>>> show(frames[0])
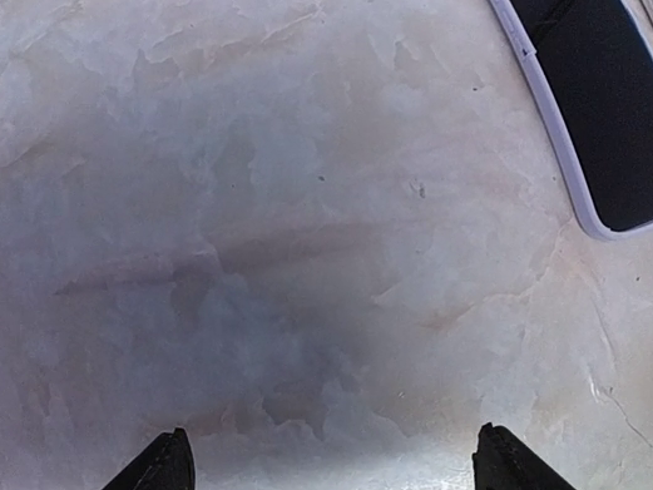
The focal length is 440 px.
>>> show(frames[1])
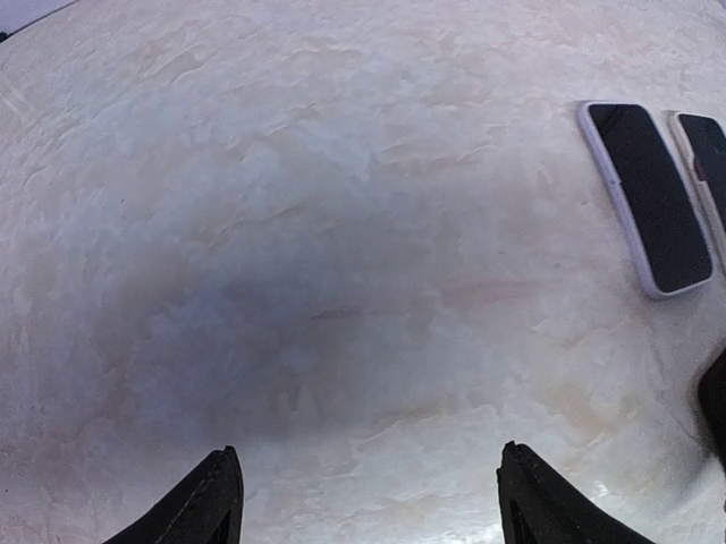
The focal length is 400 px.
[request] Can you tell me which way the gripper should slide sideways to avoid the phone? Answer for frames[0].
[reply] Left
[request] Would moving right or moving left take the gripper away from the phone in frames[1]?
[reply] Left
